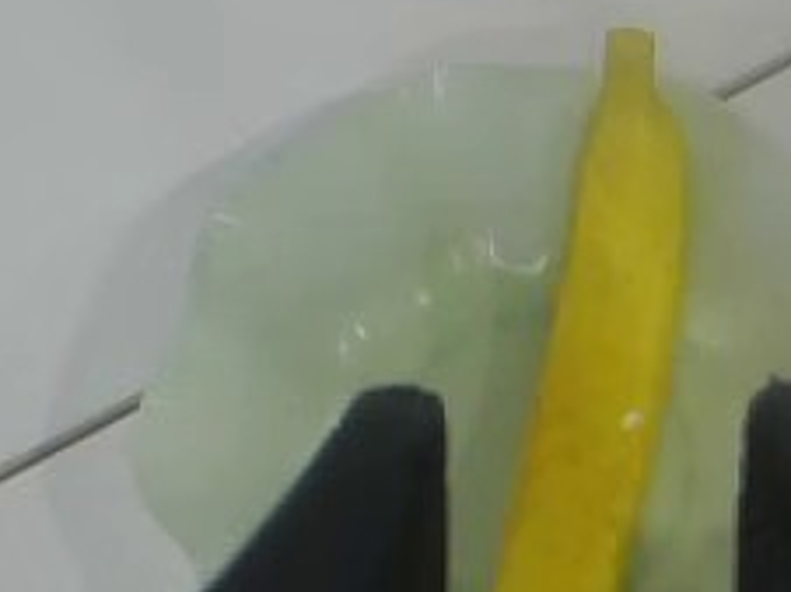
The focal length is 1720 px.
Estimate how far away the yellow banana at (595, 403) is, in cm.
50.5
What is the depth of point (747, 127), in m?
0.525
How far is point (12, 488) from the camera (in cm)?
51.8
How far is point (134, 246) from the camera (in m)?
0.559
